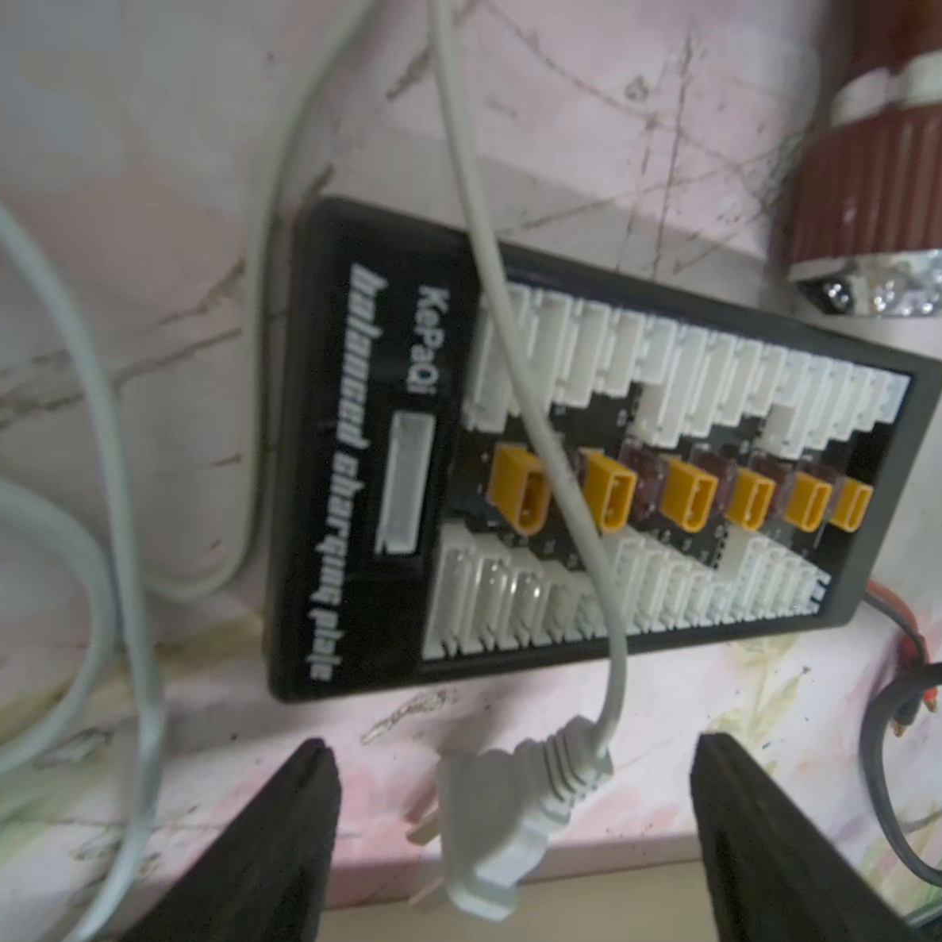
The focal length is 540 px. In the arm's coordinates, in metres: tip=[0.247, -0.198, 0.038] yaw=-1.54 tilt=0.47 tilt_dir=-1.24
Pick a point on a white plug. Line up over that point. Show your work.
White plug: at (508, 798)
Going straight down, the gripper lands at: (464, 671)
Offset right in the picture ~ 0.002 m
Offset up in the picture ~ -0.016 m
Picture right, in the arm's axes = (cos(yaw), sin(yaw)) = (cos(-1.54), sin(-1.54)) = (0.031, -1.000)
Picture up, in the arm's axes = (-sin(yaw), cos(yaw)) = (1.000, 0.031)
Move = offset right * picture right + offset up * picture up = 0.002 * (0.031, -1.000) + (-0.016) * (1.000, 0.031) = (-0.016, -0.002) m
Goal = tip + move = (0.247, -0.198) + (-0.016, -0.002) = (0.231, -0.200) m
Length of the move = sqrt((-0.016)**2 + (-0.002)**2) = 0.016 m
Already lined up (within 0.02 m)? 0.016 < 0.02, so yes
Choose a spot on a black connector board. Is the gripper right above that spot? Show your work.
Black connector board: at (757, 421)
Going straight down, the gripper lands at: (464, 671)
Offset right in the picture ~ 0.059 m
Offset up in the picture ~ 0.050 m
Picture right, in the arm's axes = (cos(yaw), sin(yaw)) = (cos(-1.54), sin(-1.54)) = (0.031, -1.000)
Picture up, in the arm's axes = (-sin(yaw), cos(yaw)) = (1.000, 0.031)
Move = offset right * picture right + offset up * picture up = 0.059 * (0.031, -1.000) + 0.050 * (1.000, 0.031) = (0.052, -0.057) m
Goal = tip + move = (0.247, -0.198) + (0.052, -0.057) = (0.299, -0.255) m
Length of the move = sqrt(0.052**2 + (-0.057)**2) = 0.077 m
Lined up (within 0.02 m)? 0.077 >= 0.02, so no
